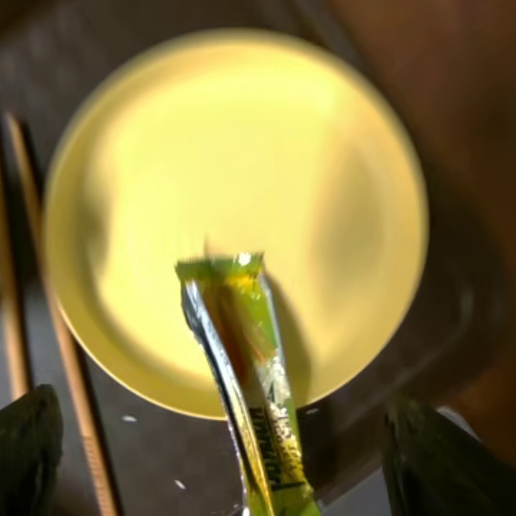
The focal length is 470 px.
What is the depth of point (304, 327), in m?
0.251
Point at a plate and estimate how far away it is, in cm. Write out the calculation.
Position in the image: (237, 151)
Edges: (45, 252), (423, 191)
Apparent span = √((423 - 45)² + (252 - 191)²) = 383 px
Actual span ≈ 18.8 cm
Depth = focal length × actual span / apparent span = 470 × 18.8 / 383 = 23.1 cm
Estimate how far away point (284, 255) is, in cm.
24.7
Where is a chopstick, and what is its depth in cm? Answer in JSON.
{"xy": [80, 396], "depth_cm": 24.8}
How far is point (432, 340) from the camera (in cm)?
26.3
